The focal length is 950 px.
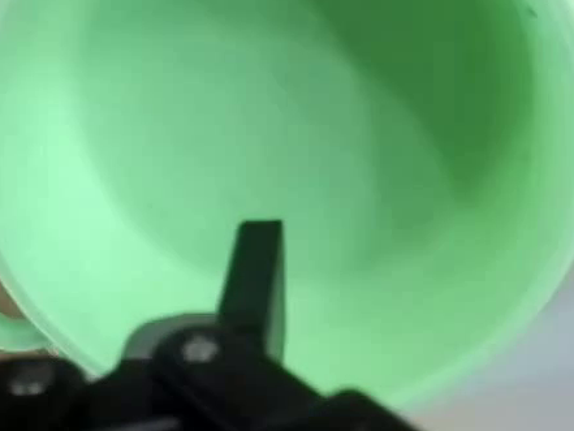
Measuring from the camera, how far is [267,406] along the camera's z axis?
10.3cm

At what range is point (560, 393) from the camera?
335 mm

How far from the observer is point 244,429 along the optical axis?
100 mm

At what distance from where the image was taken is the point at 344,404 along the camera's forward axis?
9.9 cm

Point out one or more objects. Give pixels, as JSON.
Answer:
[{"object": "green pot", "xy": [287, 82]}]

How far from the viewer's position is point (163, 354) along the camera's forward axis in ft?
0.383

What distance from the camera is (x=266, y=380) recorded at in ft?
0.364

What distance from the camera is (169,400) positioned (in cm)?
11.4

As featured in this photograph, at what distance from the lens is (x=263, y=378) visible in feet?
0.367
